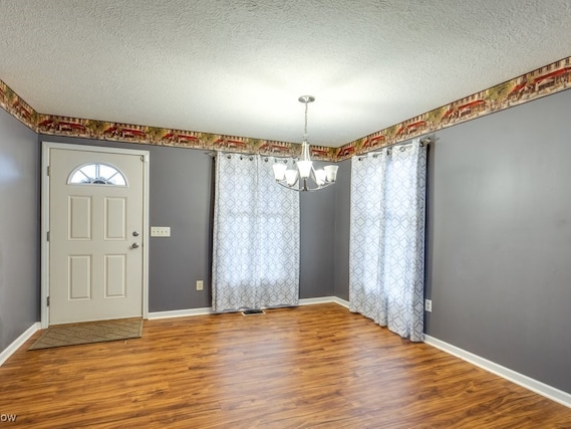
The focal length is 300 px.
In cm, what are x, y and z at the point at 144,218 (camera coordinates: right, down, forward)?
(-181, 5, 385)

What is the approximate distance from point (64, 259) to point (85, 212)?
0.60 metres

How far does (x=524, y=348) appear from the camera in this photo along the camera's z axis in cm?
242

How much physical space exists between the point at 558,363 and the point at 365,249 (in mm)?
2176

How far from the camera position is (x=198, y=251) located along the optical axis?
4.11 m

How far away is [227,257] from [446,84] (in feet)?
10.4

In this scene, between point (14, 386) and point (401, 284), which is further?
point (401, 284)

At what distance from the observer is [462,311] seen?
2.94m

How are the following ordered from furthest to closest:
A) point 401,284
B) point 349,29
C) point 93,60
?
point 401,284 → point 93,60 → point 349,29

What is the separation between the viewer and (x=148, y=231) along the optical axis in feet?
12.7

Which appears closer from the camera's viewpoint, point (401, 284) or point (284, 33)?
point (284, 33)

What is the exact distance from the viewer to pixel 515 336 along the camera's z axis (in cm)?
249

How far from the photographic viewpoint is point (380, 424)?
6.37ft

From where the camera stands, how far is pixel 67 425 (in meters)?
1.85

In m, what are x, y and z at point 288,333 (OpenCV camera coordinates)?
(0.03, 1.36, 3.47)

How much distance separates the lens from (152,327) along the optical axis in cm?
360

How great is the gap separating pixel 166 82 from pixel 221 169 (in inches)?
64.0

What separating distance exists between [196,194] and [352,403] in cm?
305

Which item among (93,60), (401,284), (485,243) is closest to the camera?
(93,60)

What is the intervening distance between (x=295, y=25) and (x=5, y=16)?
1.68 meters

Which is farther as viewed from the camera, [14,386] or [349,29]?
[14,386]

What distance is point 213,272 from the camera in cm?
407

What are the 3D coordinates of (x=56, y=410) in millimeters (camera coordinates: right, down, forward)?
(-1530, 1309, 2007)
